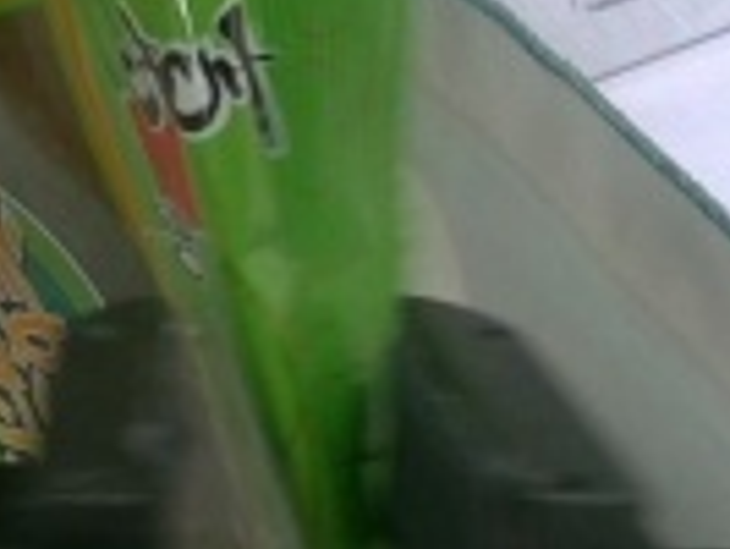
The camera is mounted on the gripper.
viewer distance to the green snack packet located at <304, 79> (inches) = 3.4
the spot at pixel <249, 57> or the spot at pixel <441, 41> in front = spot at pixel <249, 57>
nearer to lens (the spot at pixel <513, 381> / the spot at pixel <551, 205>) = spot at pixel <513, 381>
